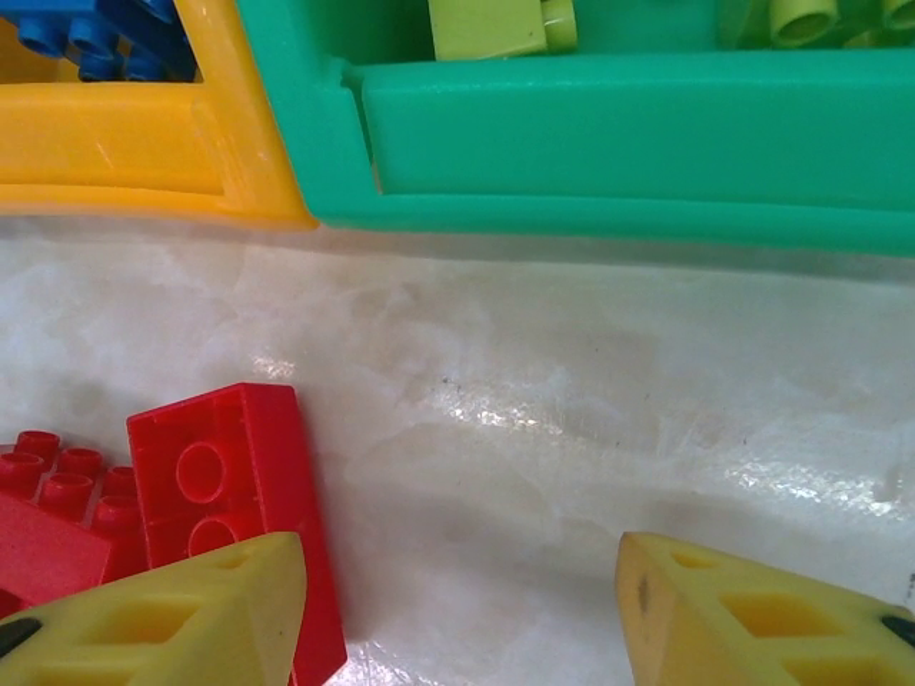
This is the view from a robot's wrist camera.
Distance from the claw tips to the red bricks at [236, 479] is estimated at 0.056 m.
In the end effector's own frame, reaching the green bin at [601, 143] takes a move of 0.021 m right, 0.064 m up and 0.020 m forward.
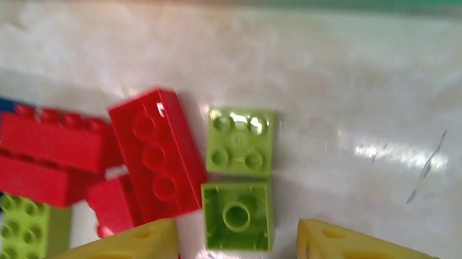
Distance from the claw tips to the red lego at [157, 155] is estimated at 0.070 m.
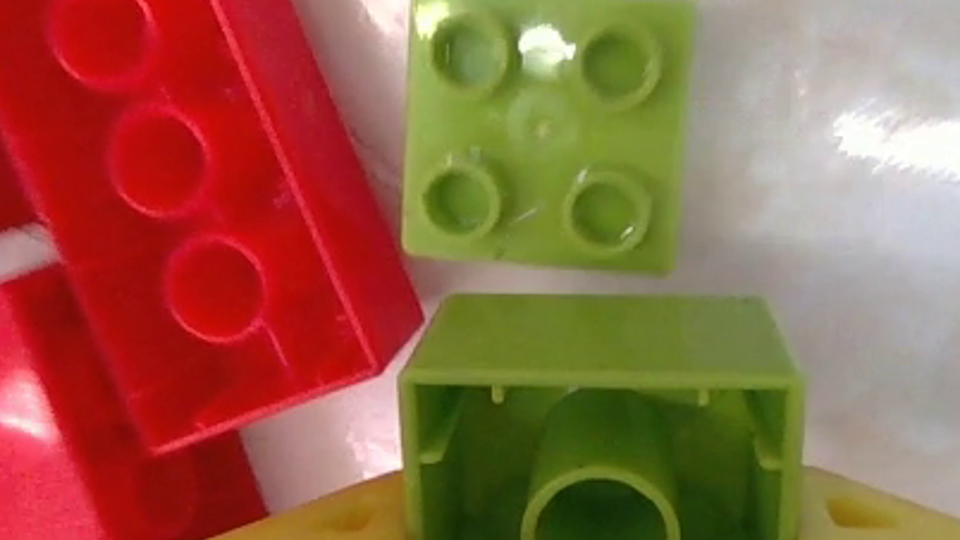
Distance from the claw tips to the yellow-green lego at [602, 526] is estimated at 0.009 m.
